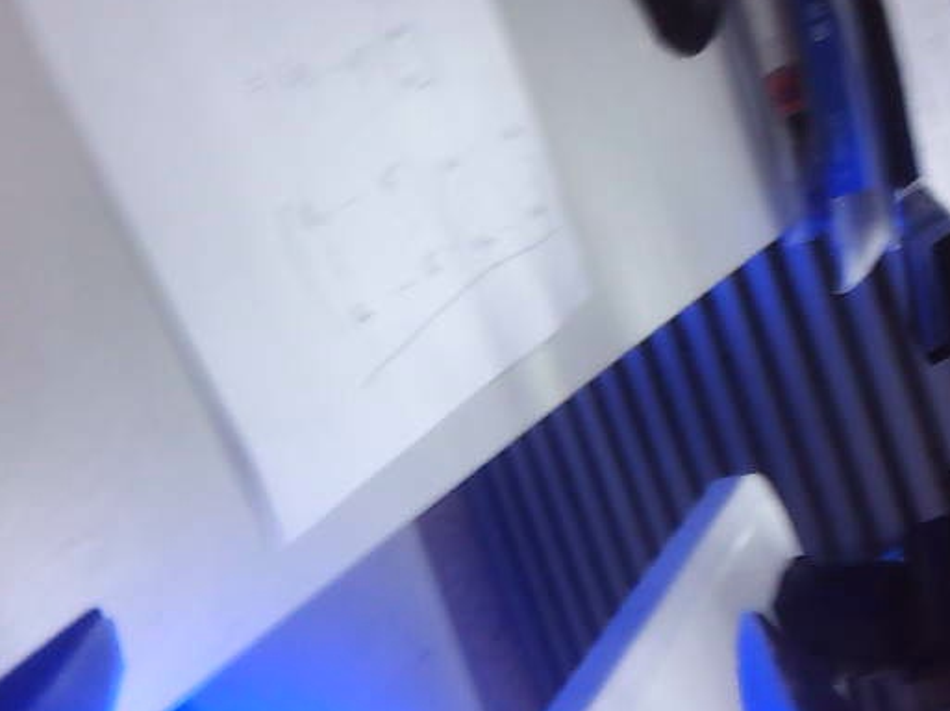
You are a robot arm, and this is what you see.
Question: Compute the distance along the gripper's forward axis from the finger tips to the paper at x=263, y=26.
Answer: approximately 9.1 in

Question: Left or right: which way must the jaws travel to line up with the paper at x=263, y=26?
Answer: left

